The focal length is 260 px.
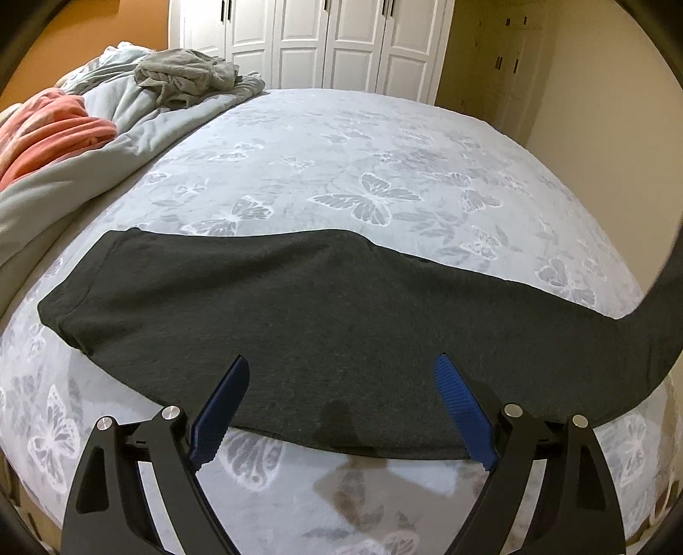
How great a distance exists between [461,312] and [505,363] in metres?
0.067

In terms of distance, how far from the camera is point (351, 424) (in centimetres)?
16.5

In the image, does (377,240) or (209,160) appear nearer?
(377,240)

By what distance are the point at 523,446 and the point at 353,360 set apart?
0.506 feet

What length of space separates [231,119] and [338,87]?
4.718 feet

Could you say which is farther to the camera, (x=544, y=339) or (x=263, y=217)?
(x=263, y=217)

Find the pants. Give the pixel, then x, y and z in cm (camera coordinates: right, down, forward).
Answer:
(342, 325), at (-0.1, 3.2, 21.8)

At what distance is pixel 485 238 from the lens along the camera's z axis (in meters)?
0.337

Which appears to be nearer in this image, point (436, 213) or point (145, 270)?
point (145, 270)

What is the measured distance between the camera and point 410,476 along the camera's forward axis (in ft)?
0.476

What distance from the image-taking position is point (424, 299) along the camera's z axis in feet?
0.801

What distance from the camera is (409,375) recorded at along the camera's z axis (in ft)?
0.637

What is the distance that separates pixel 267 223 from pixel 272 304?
0.439 ft

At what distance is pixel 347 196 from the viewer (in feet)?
1.216

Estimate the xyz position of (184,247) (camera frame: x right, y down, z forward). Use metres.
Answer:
(-0.161, -0.039, 0.231)

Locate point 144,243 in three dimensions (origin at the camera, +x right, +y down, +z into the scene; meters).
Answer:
(-0.212, -0.046, 0.220)

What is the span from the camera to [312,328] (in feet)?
0.700

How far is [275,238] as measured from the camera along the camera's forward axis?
271mm
